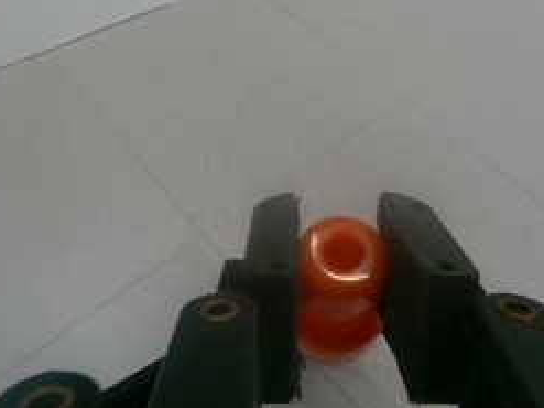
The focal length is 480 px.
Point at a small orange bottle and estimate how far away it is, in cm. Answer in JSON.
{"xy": [344, 252], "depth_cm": 9.7}
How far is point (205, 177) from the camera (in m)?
0.156
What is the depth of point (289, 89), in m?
0.180
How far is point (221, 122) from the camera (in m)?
0.170
